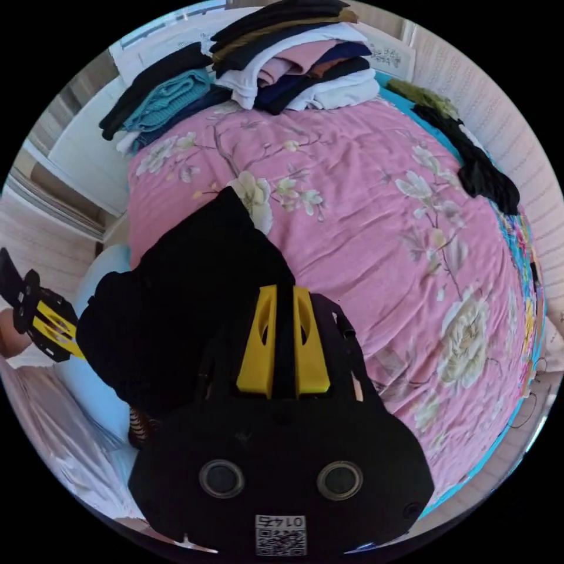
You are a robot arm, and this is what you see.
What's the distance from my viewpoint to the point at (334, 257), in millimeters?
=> It's 160 millimeters away.
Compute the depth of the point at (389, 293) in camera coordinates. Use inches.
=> That's 6.1 inches.
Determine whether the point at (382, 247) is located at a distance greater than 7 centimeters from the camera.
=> Yes.
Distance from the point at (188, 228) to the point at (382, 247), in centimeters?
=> My estimate is 21.9 centimeters.
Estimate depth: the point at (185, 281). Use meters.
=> Maybe 0.152 meters.
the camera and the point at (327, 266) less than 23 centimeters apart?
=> Yes.
